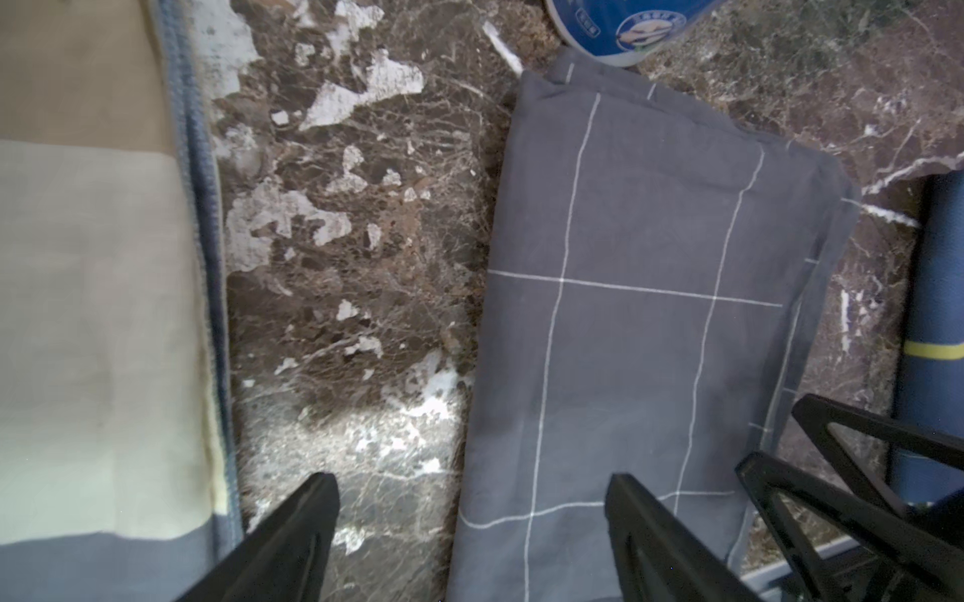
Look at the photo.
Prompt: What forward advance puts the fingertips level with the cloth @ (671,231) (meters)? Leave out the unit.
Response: 0.078

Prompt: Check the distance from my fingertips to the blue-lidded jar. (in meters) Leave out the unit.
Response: 0.160

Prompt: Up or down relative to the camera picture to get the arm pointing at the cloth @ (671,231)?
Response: up

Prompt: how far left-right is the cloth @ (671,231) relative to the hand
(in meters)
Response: 0.084 to the right

